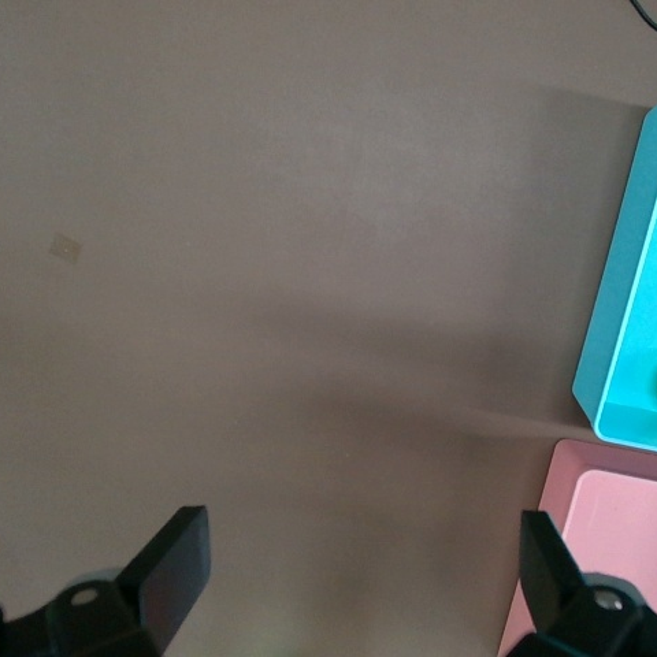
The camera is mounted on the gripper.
gap fingertips the blue bin - 36.5 cm
